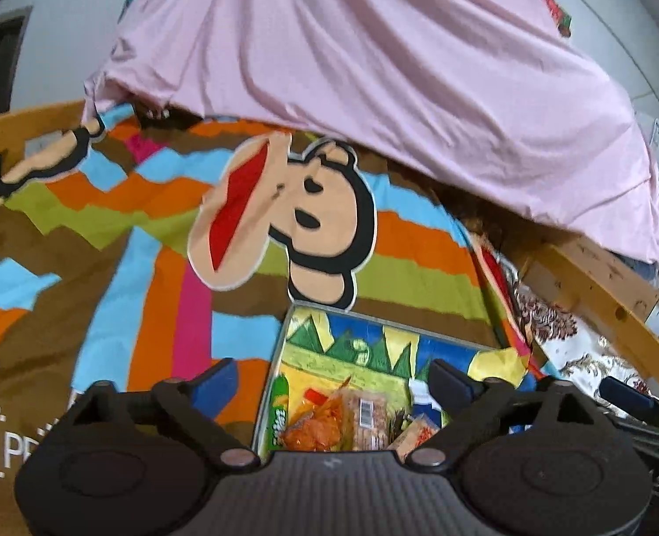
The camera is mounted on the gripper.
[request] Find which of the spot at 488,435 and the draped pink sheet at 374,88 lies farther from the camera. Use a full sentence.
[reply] As for the spot at 488,435 and the draped pink sheet at 374,88, the farther away is the draped pink sheet at 374,88.
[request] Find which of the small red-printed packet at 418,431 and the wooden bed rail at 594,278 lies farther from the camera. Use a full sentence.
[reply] As for the small red-printed packet at 418,431 and the wooden bed rail at 594,278, the farther away is the wooden bed rail.
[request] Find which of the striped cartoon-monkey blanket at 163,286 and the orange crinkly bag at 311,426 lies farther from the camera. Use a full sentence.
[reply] As for the striped cartoon-monkey blanket at 163,286 and the orange crinkly bag at 311,426, the farther away is the striped cartoon-monkey blanket.
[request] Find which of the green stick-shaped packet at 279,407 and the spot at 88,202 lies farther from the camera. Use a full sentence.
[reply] As for the green stick-shaped packet at 279,407 and the spot at 88,202, the farther away is the spot at 88,202.
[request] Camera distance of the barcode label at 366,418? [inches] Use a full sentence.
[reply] The distance from the camera to the barcode label at 366,418 is 10.9 in.
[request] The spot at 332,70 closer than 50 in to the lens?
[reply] yes
